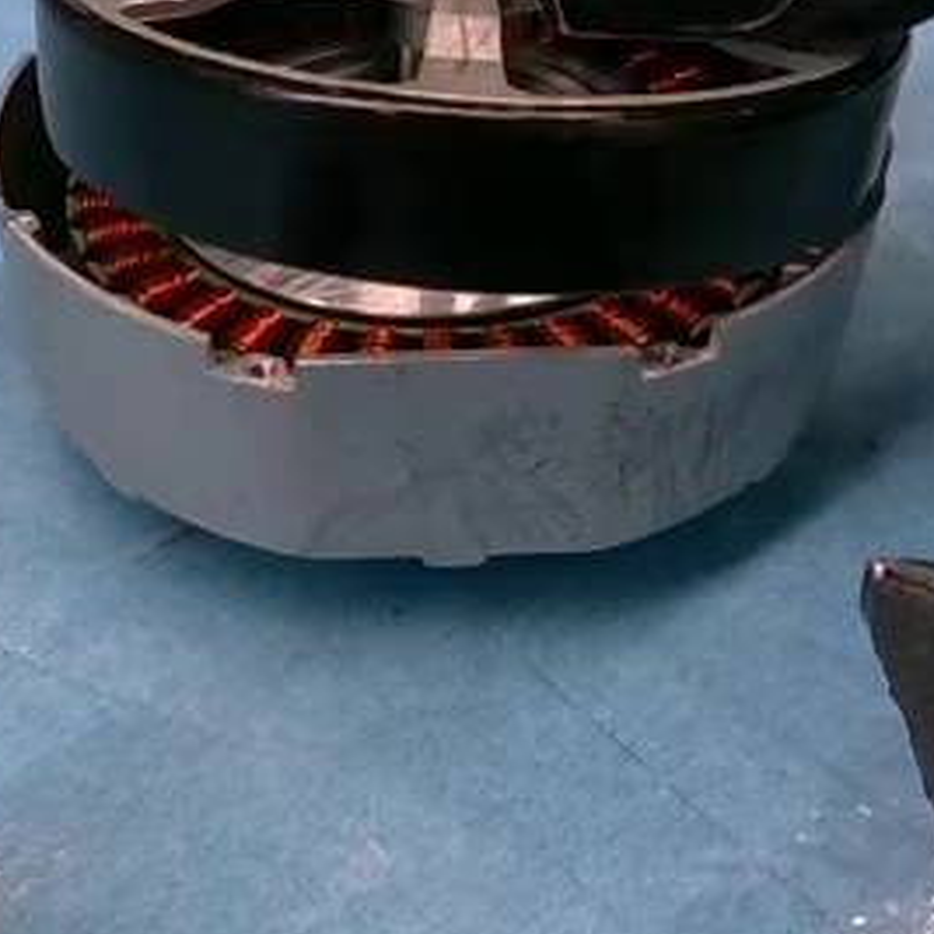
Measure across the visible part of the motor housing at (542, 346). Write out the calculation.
Actual span ≈ 8.0 cm
Edges: (13, 294), (831, 375)
Span in pixels = √((831 - 13)² + (375 - 294)²) = 822 px
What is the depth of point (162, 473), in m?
0.131
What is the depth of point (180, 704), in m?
0.131
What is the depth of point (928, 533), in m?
0.143
